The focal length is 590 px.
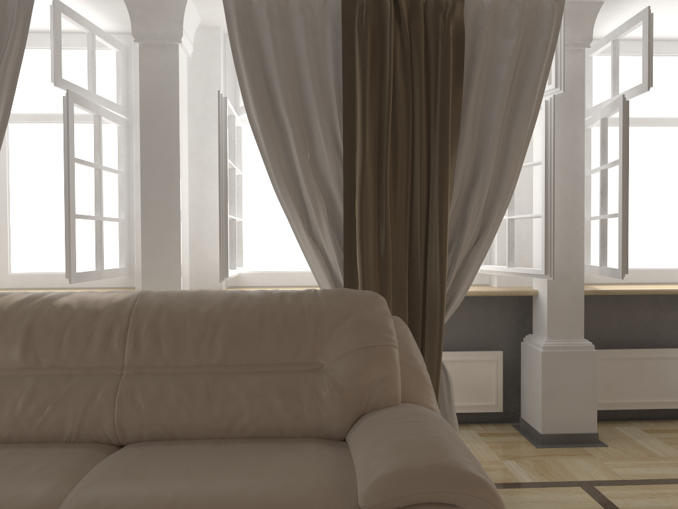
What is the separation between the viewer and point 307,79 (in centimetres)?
266

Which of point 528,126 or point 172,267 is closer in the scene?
point 528,126

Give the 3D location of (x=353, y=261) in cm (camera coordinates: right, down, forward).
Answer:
(7, 3, 263)

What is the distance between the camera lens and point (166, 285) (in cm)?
301

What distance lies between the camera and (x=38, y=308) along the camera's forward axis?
6.49 feet

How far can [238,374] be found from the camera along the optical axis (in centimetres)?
189

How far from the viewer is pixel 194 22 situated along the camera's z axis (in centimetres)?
316

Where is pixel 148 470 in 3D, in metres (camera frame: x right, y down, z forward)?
(-0.50, 0.56, 1.53)

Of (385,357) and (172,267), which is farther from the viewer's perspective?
(172,267)

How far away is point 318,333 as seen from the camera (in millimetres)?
1955

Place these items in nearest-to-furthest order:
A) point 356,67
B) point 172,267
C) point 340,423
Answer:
point 340,423 < point 356,67 < point 172,267

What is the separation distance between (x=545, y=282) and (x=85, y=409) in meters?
2.32

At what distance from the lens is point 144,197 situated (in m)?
3.00

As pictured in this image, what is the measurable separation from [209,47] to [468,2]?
149 cm

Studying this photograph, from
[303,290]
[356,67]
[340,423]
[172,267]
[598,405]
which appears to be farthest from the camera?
[598,405]

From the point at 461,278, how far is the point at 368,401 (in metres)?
1.04

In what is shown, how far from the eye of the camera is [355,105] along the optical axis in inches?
103

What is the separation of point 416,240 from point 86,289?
201 centimetres

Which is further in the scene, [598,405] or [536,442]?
[598,405]

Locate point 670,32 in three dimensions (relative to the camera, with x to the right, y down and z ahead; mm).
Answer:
(1964, -1313, 3481)

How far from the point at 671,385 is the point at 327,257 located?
2.24m

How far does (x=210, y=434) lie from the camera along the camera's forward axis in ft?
6.01

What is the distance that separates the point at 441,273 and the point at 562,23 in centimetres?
143
